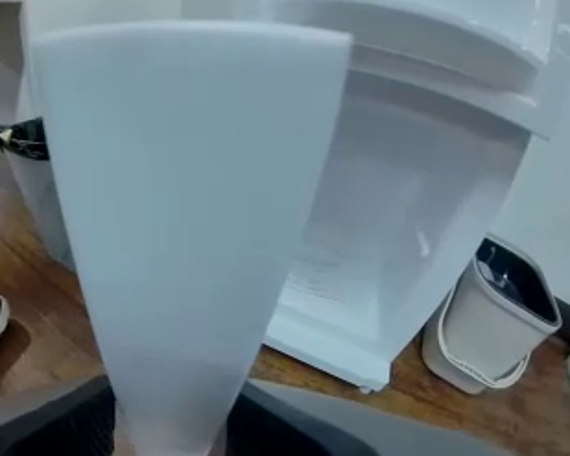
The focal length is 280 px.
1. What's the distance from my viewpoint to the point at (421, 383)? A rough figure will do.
0.44 meters from the camera.
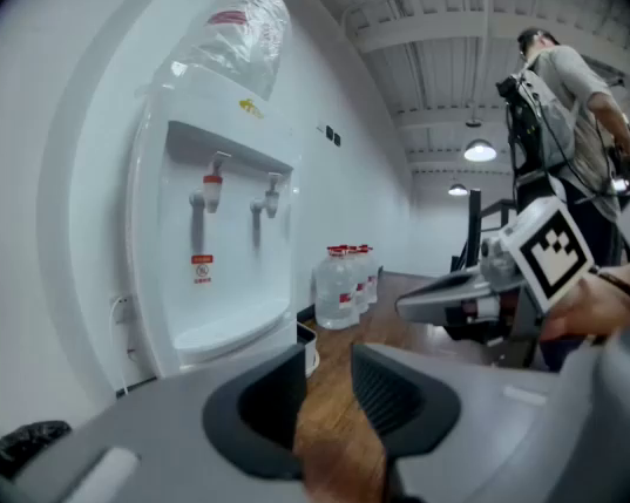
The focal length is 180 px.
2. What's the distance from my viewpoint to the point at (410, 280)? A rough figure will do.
2.18 meters from the camera.
